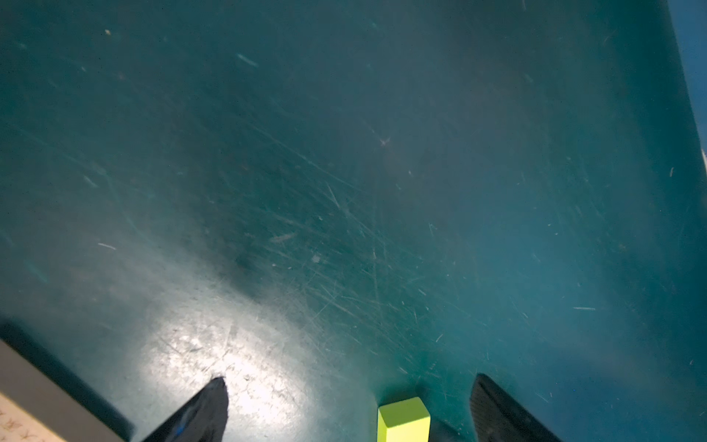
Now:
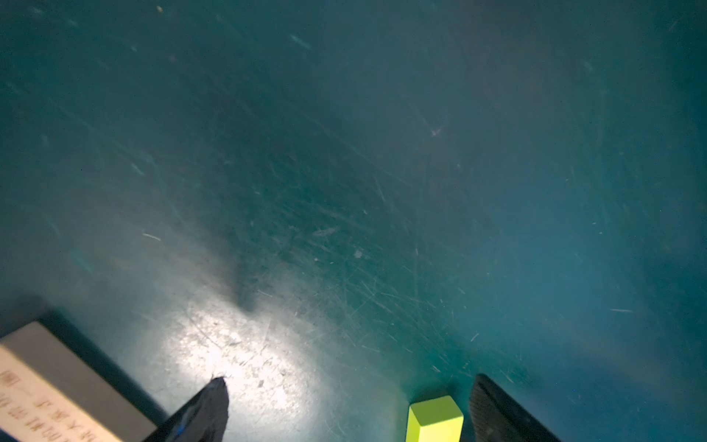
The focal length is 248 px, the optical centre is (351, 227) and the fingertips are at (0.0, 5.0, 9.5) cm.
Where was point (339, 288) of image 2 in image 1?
[299, 293]
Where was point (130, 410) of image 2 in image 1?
[90, 418]
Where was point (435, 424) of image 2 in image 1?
[401, 425]
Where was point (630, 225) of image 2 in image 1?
[585, 226]
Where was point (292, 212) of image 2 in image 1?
[248, 219]
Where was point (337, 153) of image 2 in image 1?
[289, 162]
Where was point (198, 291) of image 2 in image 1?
[156, 299]
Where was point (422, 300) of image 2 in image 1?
[383, 302]
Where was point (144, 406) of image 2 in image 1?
[104, 415]
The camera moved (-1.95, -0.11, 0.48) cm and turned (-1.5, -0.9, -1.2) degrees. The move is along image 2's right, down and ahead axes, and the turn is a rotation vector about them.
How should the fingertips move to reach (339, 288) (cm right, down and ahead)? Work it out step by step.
In image 1: (299, 293)
Lens distortion: small
Corrected for the turn = (299, 293) rotated by (1.5, 0.9, 1.2) degrees = (302, 285)
Parallax in x = 302 - 339 = -37 px
Pixels from centre = 302 - 351 = -49 px
Depth = (focal length * move right - pixels from centre * move ahead) / parallax = (248 * (-1.95) - (-49) * 0.48) / (-37) = (-483.6 - (-23.52)) / (-37) = -460.08 / (-37) = 12.4 cm
Right of the camera = (x - centre x) * depth / focal length = (339 - 351) * 12.4 / 248 = -0.6 cm
Down from the camera = (y - centre y) * depth / focal length = (288 - 227) * 12.4 / 248 = 3.0 cm
From the fingertips = (right, down, depth) - fingertips = (-0.6, 3.0, 12.4) - (0.0, 5.0, 9.5) = (-0.6, -2.0, 2.9) cm
Would closing now pinch that exact spot? no
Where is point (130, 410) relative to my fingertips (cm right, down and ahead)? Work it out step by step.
In image 1: (90, 418)
Lens distortion: small
Corrected for the turn = (90, 418) rotated by (1.5, 0.9, 1.2) degrees = (99, 400)
Parallax in x = 99 - 130 = -31 px
Pixels from centre = 99 - 351 = -252 px
Depth = (focal length * move right - pixels from centre * move ahead) / parallax = (248 * (-1.95) - (-252) * 0.48) / (-31) = (-483.6 - (-120.96)) / (-31) = -362.64 / (-31) = 11.7 cm
Right of the camera: about -10.5 cm
Down from the camera: about 8.1 cm
From the fingertips = (right, down, depth) - fingertips = (-10.5, 8.1, 11.7) - (0.0, 5.0, 9.5) = (-10.5, 3.1, 2.2) cm
Would closing now pinch that exact spot? no
